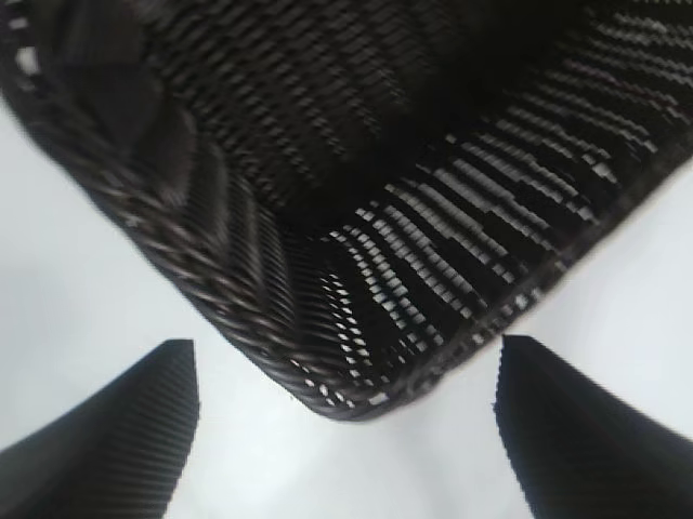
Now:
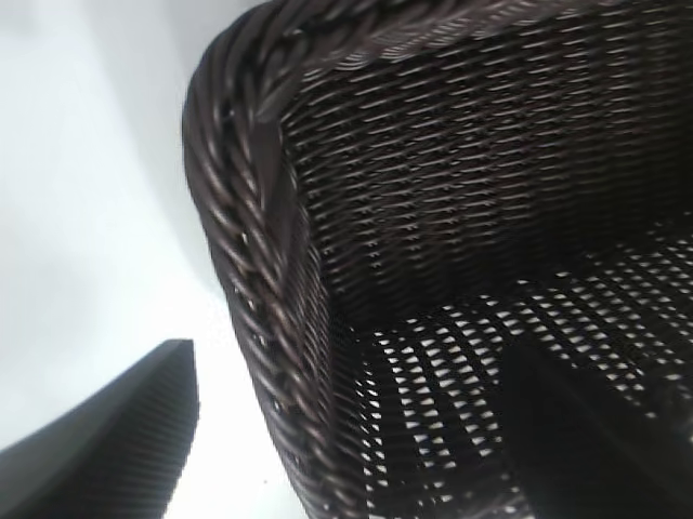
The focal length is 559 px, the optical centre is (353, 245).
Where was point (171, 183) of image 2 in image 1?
hidden
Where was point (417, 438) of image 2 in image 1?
[386, 306]
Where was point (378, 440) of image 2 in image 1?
[351, 320]
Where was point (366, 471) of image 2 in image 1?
[346, 348]
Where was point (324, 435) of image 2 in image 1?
[277, 324]
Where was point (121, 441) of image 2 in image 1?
on the gripper
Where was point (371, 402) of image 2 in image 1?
[339, 291]
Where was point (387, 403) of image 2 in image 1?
[353, 287]
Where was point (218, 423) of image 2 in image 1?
[223, 364]
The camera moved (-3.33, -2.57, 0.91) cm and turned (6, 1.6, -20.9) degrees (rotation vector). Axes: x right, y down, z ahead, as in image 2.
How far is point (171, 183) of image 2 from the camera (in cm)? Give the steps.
Same point in image 1: hidden, so can't triangulate
Estimated depth ≈ 23.1 cm
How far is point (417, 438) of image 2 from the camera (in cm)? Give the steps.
Same point in image 1: (386, 306)
Lens distortion: small
Corrected for the turn = (386, 306) rotated by (-6, -1.6, 20.9) degrees = (336, 370)
Parallax in x = 336 - 417 = -81 px
Pixels from centre = 336 - 353 = -17 px
Depth = (focal length * move right - pixels from centre * move ahead) / parallax = (559 * (-3.33) - (-17) * 0.91) / (-81) = (-1861.47 - (-15.47)) / (-81) = -1846 / (-81) = 22.8 cm
